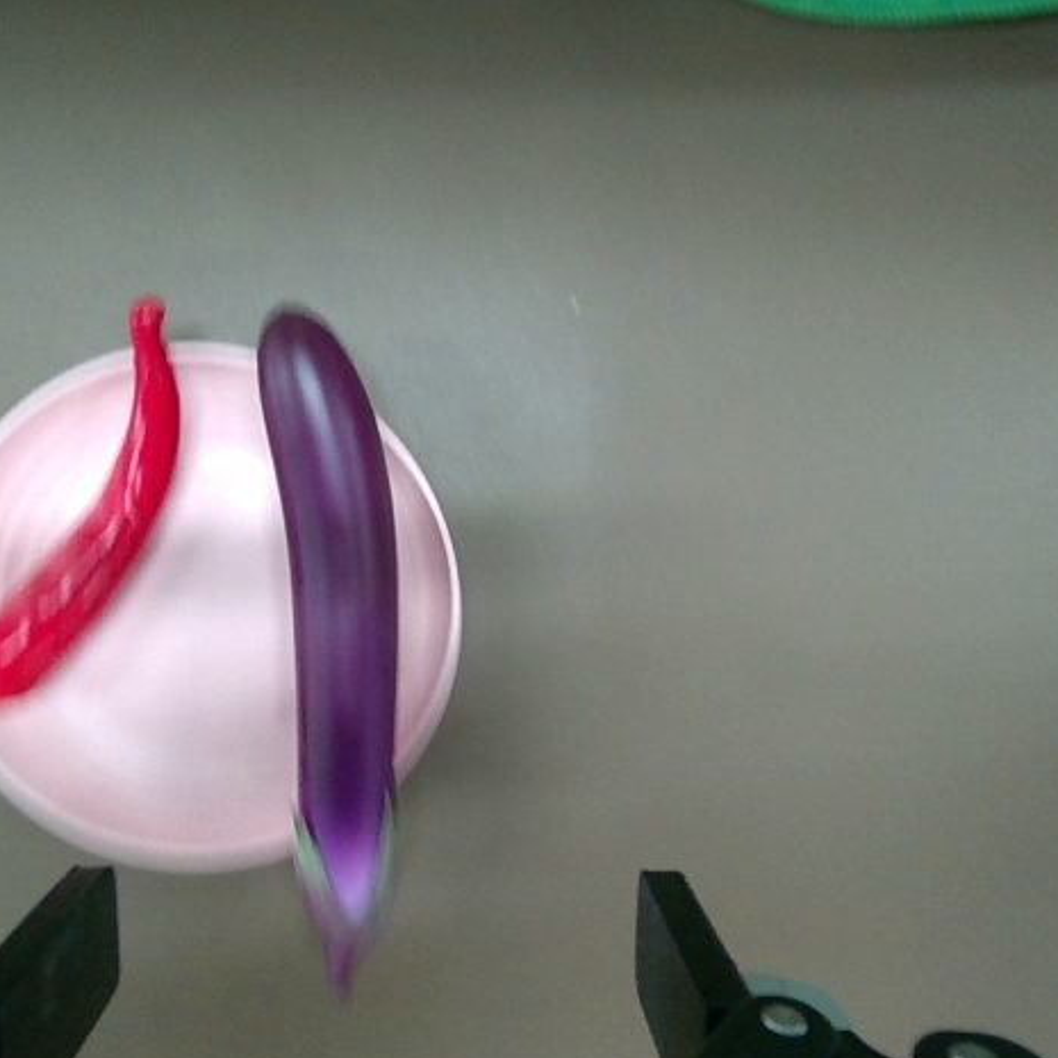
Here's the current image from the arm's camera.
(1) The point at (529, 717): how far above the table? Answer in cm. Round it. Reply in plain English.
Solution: Relative to the table, the height of the point at (529, 717) is 0 centimetres.
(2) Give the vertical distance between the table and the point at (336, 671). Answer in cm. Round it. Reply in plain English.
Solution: The point at (336, 671) is 6 centimetres above the table.
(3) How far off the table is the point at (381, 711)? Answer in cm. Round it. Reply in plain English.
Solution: The point at (381, 711) is 5 centimetres above the table.
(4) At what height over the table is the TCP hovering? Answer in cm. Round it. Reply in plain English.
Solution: The fingertips are 20 centimetres off the table.
